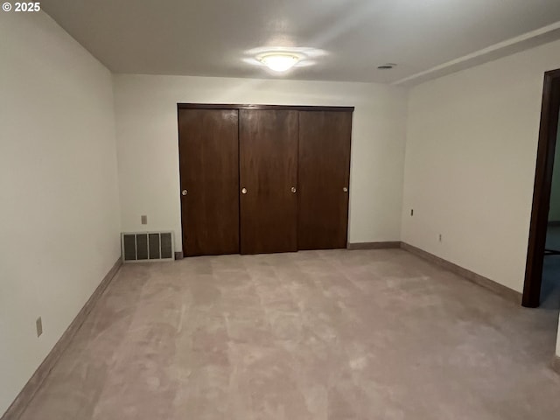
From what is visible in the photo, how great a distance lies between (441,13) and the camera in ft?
8.46

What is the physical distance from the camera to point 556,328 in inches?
125

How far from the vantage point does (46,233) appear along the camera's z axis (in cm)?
256

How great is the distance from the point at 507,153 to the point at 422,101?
1695 mm

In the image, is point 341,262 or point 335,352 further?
point 341,262

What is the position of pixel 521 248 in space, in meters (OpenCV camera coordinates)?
(2.26, 0.37, 3.68)

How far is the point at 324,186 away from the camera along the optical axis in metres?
5.49

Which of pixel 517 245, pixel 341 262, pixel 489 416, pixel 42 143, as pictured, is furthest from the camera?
pixel 341 262

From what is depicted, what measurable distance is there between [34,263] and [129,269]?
2.37 m

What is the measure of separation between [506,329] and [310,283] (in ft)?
6.01

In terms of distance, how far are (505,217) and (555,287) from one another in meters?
1.04

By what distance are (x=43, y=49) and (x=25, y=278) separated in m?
1.50

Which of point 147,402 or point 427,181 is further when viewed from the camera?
point 427,181

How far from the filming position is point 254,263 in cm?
495

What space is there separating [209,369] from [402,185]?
409cm

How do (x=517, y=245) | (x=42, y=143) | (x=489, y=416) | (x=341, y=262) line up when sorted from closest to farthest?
(x=489, y=416), (x=42, y=143), (x=517, y=245), (x=341, y=262)

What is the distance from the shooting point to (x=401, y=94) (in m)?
5.49

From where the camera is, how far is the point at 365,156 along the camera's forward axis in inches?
217

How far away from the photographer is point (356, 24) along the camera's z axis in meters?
2.81

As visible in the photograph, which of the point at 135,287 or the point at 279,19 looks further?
the point at 135,287

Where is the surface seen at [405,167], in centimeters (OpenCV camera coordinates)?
(180, -61, 563)

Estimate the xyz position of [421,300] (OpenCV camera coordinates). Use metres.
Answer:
(1.35, 0.87, 3.75)

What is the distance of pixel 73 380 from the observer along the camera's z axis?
2.43m
